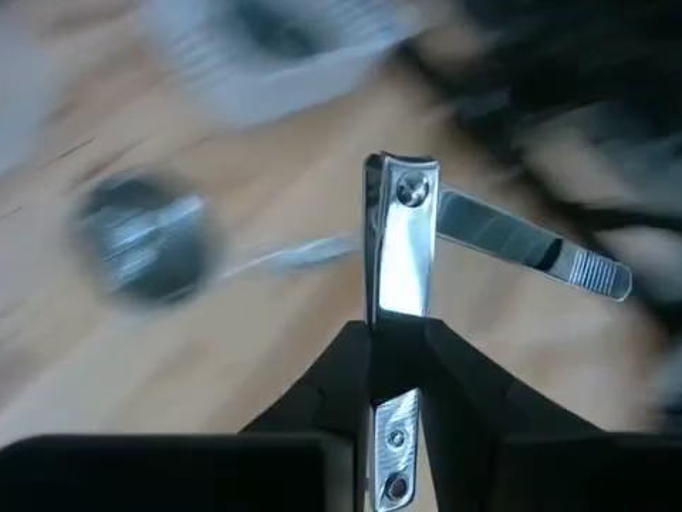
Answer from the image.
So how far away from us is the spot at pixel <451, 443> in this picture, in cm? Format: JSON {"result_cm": 7.7}
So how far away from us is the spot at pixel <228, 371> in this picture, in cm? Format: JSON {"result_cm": 31.8}
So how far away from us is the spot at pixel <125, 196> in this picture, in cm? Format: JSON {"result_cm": 33.4}
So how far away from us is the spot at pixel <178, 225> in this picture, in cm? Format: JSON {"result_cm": 34.5}
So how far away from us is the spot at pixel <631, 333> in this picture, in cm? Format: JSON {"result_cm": 59.0}
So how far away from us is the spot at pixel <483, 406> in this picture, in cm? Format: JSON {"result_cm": 6.5}
